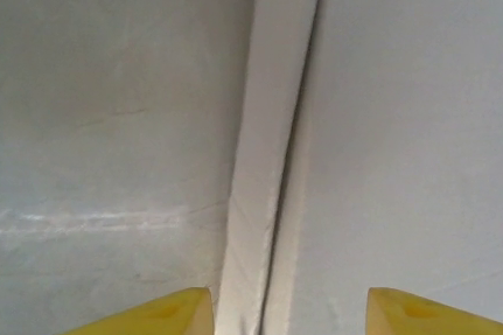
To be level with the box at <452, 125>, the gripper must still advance 5.3 centimeters.
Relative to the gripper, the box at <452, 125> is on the right.
